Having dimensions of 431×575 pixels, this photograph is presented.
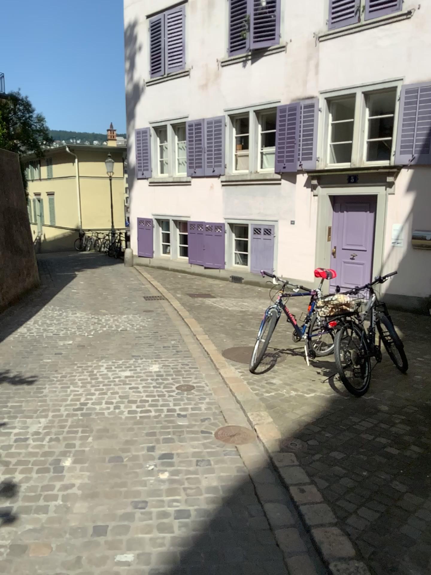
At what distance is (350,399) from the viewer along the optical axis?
407cm

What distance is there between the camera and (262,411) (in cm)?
380

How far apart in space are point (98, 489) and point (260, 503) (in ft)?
2.96

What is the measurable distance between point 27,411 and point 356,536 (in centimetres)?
263

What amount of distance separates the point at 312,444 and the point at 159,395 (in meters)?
1.46

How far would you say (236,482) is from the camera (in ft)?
9.12

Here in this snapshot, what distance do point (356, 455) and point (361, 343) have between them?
5.15 ft

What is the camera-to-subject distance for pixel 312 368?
16.1 feet

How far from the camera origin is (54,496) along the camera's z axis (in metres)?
2.58

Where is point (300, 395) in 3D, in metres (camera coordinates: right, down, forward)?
(0.74, 0.95, 4.14)

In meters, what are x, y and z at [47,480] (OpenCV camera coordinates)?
(-0.97, 1.12, 2.73)

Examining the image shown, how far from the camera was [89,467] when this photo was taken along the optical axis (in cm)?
289

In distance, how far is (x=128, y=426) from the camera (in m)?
3.48

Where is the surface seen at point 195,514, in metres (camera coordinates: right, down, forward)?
(-0.11, 1.19, 2.47)

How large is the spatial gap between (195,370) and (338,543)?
8.87 feet

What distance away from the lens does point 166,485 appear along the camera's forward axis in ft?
8.96

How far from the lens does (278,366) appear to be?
4.96 m
